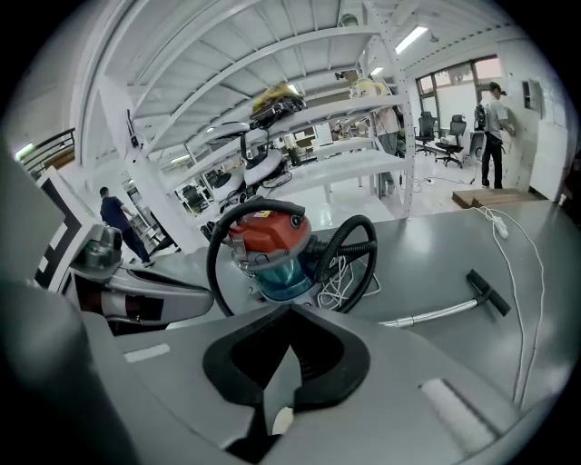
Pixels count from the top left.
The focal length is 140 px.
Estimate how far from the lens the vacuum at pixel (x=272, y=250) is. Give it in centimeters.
39.9 centimeters

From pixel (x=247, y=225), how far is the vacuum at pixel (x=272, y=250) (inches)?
4.3 inches

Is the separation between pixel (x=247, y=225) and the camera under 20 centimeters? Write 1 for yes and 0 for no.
0

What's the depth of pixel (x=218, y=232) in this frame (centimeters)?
40.3 centimeters

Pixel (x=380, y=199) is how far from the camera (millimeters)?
1300 millimeters

